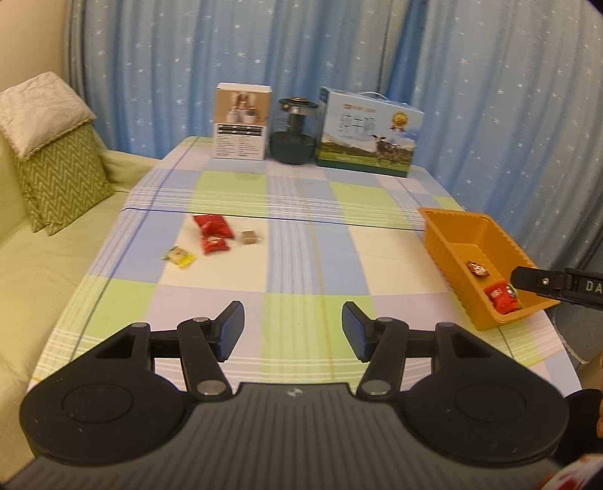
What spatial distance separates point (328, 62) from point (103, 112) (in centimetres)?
109.8

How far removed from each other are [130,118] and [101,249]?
39.66 inches

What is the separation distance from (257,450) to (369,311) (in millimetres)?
342

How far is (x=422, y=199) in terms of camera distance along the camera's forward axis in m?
0.669

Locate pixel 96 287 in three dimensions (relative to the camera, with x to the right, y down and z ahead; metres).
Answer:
(-0.273, 0.068, 0.315)

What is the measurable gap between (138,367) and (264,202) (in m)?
0.490

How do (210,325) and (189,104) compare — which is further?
(189,104)

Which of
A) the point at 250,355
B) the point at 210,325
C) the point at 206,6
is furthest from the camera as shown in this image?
the point at 206,6

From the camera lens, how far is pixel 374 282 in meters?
0.408

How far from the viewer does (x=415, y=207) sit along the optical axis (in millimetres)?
625

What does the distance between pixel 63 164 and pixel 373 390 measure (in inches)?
49.04

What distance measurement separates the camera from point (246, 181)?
602 mm

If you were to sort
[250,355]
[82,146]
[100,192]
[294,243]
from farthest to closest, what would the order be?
[100,192], [82,146], [294,243], [250,355]

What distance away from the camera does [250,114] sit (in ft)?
2.084

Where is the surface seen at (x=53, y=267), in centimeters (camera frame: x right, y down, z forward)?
(-82.9, 10.1, 70.1)

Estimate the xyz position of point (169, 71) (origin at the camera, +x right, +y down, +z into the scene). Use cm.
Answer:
(-51.6, -68.4, 92.7)

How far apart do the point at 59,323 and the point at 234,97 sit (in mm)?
587

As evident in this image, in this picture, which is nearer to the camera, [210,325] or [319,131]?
[210,325]

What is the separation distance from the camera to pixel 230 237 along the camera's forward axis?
17.45 inches

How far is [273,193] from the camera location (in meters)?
0.579

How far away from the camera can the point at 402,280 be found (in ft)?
1.381

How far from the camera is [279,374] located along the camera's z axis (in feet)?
0.902

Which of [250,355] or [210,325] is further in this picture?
[250,355]
